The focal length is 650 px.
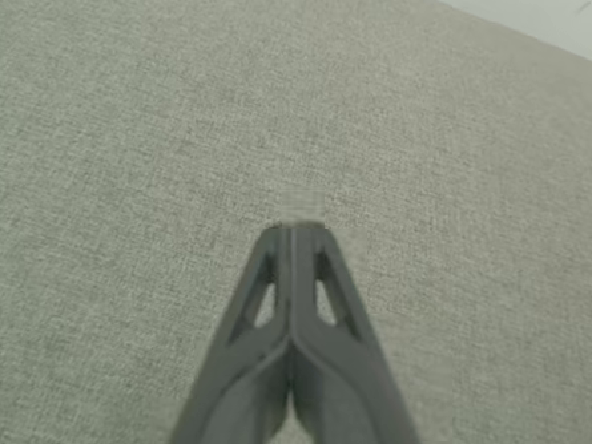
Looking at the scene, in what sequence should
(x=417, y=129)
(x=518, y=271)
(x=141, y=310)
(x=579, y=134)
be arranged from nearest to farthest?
(x=141, y=310)
(x=518, y=271)
(x=417, y=129)
(x=579, y=134)

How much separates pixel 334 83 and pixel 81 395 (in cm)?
18.6

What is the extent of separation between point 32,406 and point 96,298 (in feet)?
0.116

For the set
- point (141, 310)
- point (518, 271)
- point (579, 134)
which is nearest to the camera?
point (141, 310)

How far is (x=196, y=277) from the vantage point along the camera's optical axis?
20.1cm

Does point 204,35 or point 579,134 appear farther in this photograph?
point 579,134

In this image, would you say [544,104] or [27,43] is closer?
[27,43]

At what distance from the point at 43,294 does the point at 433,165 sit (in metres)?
0.167

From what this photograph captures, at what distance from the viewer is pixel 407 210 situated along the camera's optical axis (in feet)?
0.818

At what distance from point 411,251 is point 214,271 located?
2.95 inches

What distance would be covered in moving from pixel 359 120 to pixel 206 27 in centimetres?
8.5

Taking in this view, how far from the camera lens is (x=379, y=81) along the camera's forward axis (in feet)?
1.025

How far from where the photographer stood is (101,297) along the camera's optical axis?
187mm

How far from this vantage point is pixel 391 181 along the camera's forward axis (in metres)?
0.258

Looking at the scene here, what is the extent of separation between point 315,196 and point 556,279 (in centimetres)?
10.0

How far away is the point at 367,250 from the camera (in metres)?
0.228

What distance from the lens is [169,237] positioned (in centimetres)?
20.7

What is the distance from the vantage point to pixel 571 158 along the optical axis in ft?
1.046

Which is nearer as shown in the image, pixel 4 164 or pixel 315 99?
pixel 4 164

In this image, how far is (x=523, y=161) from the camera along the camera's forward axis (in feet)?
0.987

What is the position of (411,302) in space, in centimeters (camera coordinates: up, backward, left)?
(-2.7, -21.9, -3.9)

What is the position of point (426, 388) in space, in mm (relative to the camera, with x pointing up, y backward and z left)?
(-52, -200, -41)

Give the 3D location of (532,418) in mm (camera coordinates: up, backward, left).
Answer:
(-63, -206, -76)
